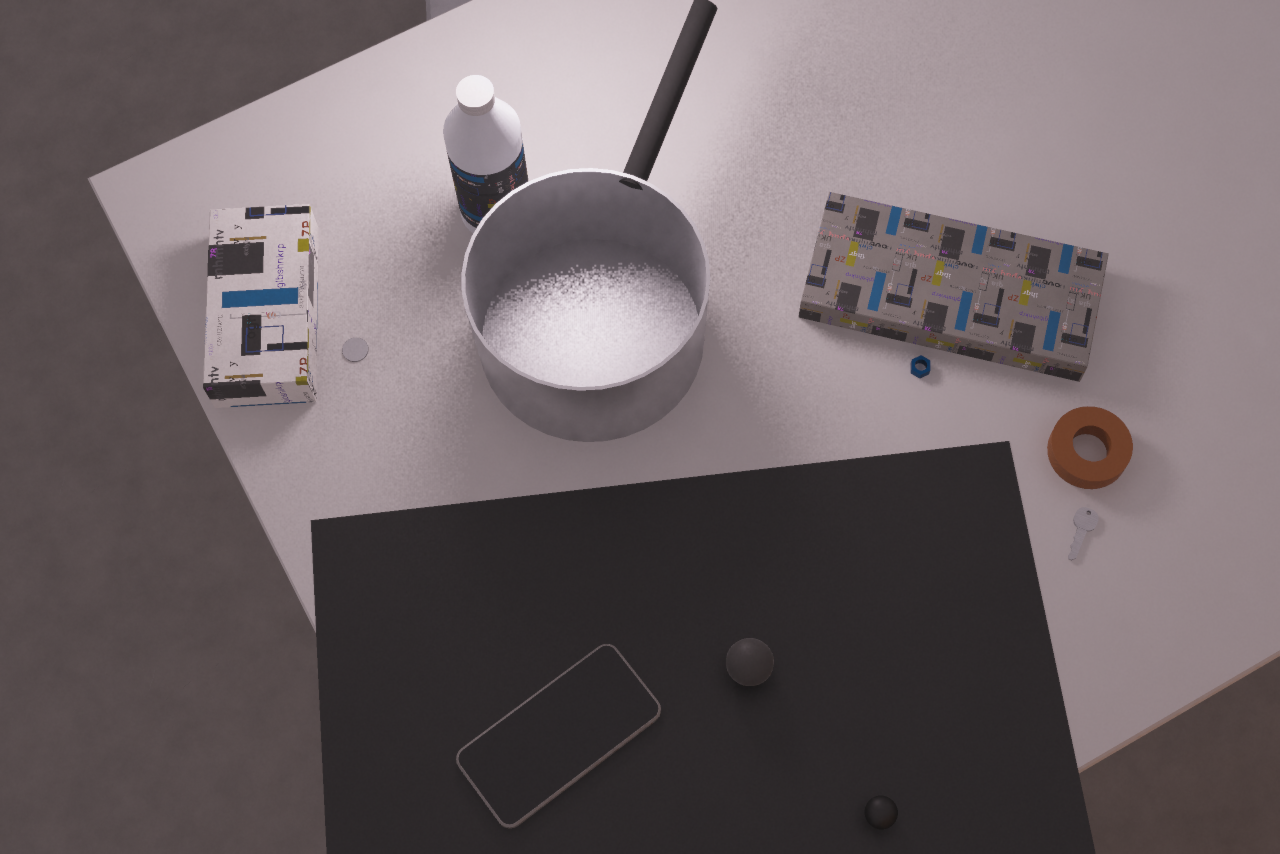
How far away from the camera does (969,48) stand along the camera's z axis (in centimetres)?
165.7

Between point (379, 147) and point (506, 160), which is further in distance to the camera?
point (379, 147)

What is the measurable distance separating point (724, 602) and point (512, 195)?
374 millimetres

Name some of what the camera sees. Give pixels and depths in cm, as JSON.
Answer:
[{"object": "box", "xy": [261, 306], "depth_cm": 151.8}, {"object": "phone", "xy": [558, 735], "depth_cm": 141.0}]

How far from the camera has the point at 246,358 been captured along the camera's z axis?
150.0 cm

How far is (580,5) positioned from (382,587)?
0.59 metres

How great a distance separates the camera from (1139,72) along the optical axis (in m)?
1.64

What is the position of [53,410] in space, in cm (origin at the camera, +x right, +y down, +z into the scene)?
(-83.0, -2.3, 254.8)

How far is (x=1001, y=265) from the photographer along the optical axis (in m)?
1.53

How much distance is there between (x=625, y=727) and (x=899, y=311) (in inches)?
16.50

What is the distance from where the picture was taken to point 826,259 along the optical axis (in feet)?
5.05

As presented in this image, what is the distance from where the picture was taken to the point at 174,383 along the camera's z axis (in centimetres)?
256.1

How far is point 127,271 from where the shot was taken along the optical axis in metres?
2.63

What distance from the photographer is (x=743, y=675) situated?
1.40 meters

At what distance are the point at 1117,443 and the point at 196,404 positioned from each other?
1.47 metres

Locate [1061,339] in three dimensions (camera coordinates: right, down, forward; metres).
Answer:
(0.353, -0.073, 1.508)

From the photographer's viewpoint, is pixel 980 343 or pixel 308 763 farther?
pixel 308 763
